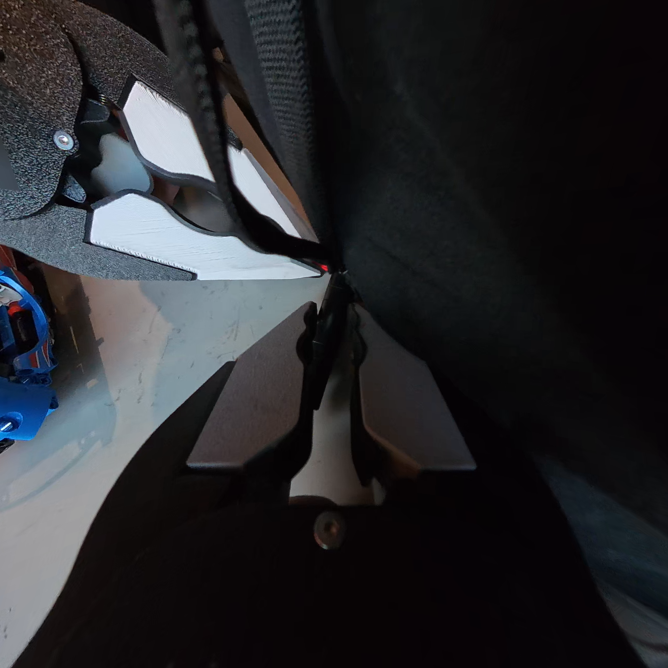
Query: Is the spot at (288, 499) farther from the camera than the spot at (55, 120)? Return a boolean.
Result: True
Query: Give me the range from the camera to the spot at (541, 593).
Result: 43 mm
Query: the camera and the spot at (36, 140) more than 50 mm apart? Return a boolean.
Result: True
